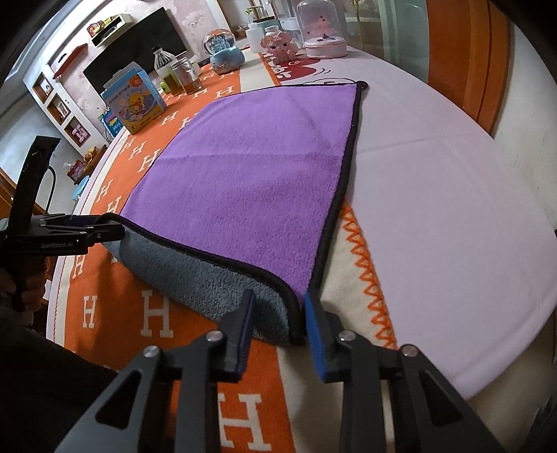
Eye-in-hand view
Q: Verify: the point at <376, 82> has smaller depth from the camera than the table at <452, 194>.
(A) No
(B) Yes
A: A
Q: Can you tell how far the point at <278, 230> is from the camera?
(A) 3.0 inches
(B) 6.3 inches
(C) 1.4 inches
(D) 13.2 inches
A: B
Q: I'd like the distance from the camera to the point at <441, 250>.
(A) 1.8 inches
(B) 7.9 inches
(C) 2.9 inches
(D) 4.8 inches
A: D
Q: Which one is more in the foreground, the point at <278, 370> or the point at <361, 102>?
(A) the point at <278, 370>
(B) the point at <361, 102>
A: A
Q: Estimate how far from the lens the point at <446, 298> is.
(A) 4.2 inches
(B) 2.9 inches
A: A
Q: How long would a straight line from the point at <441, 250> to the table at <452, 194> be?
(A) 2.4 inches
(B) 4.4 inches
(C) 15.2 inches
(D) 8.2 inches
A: A
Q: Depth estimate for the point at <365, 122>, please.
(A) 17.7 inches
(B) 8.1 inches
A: B
